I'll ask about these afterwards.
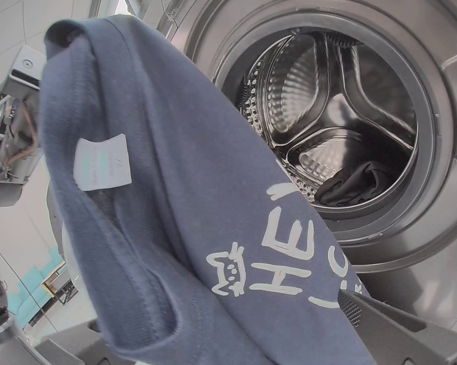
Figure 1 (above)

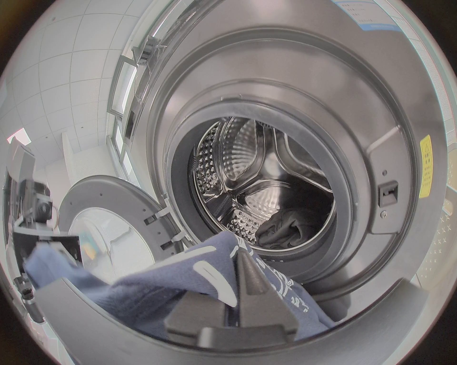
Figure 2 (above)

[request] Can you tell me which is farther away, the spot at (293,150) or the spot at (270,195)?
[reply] spot at (270,195)
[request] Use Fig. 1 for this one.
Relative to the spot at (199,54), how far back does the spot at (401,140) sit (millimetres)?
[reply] 52
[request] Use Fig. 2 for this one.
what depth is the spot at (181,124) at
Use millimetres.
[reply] 161
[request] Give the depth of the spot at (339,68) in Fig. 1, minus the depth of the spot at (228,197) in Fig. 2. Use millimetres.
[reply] -202
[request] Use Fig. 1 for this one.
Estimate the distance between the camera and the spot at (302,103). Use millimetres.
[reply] 440
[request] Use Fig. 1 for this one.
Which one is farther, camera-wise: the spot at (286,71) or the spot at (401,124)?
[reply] spot at (286,71)
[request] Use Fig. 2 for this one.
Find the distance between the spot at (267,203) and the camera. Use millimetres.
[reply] 484
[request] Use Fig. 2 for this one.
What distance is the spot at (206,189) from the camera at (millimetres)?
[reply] 500
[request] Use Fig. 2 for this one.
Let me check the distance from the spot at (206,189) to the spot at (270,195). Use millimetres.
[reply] 252
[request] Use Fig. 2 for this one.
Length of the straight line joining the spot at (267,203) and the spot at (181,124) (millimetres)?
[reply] 426
